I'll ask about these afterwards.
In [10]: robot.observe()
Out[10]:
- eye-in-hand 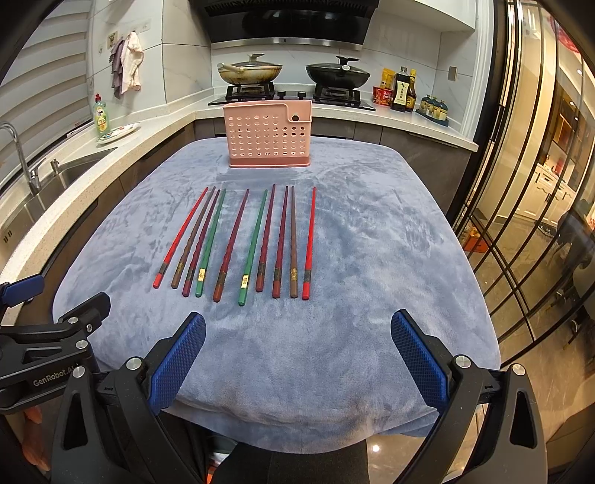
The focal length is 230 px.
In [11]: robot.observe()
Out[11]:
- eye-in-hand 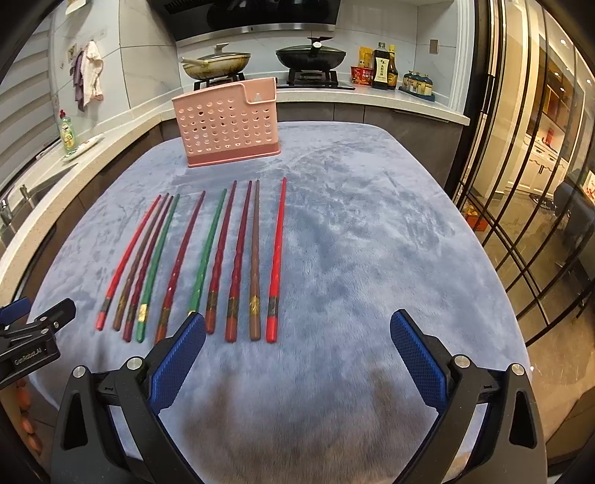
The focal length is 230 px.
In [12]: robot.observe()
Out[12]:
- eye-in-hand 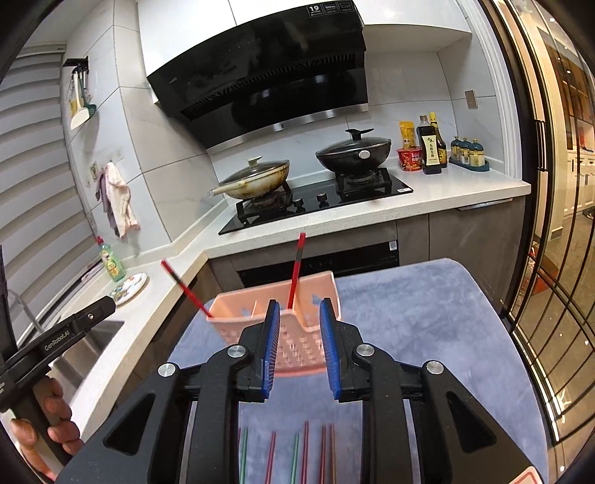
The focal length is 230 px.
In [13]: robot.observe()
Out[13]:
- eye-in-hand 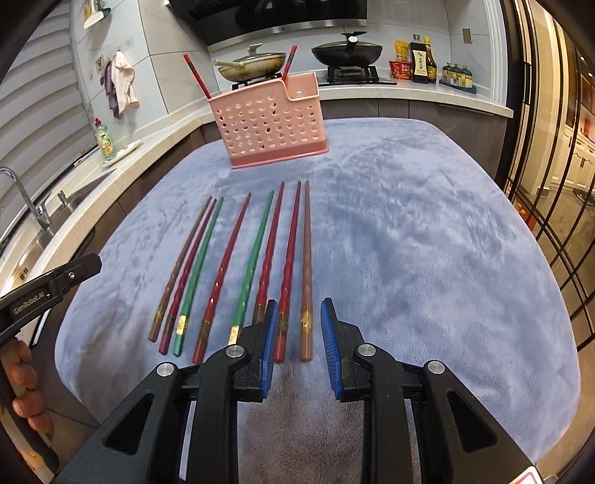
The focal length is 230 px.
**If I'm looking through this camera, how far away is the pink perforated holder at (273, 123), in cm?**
33.9 centimetres

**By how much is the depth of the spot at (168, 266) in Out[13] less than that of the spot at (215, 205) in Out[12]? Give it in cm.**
95.3 centimetres

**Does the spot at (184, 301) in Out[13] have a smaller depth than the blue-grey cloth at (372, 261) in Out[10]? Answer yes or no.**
yes

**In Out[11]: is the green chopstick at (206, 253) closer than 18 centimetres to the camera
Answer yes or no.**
no

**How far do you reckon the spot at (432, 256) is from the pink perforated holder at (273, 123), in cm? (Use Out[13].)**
31.1 centimetres

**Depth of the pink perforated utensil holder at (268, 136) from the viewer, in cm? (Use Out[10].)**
44.0 centimetres

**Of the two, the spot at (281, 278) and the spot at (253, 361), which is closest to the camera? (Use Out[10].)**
the spot at (253, 361)

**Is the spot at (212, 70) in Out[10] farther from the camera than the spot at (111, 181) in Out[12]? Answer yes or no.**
yes

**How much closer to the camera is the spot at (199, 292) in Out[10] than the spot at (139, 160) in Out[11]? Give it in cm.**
22.6 centimetres

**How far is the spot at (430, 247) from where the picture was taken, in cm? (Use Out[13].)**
19.5 centimetres

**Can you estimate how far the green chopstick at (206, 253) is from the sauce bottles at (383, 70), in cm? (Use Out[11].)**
117.3 centimetres

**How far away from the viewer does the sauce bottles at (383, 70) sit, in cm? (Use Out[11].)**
81.8 centimetres

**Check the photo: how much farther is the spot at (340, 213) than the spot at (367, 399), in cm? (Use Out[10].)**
19.1 centimetres

